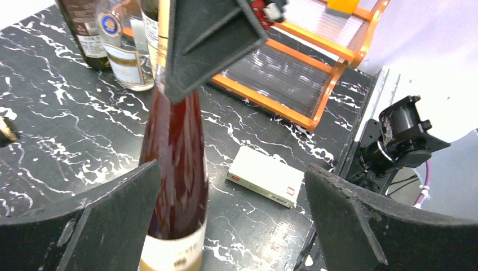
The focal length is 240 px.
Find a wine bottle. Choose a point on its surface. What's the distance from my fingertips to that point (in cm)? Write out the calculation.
Where the fingertips would meet: pixel (230, 167), depth ≈ 14.9 cm
Wine bottle: pixel (173, 141), depth ≈ 19.0 cm
Forward = object depth − fingertip depth = 19.0 − 14.9 = 4.1 cm
Right of the fingertips ≈ -4.5 cm
Down from the fingertips ≈ -1.5 cm
Distance = √(forward² + right² + down²) = √(4.1² + (-4.5)² + (-1.5)²) = 6.3 cm
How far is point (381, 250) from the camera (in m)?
0.072
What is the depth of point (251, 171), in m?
0.378
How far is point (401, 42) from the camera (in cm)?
55.2
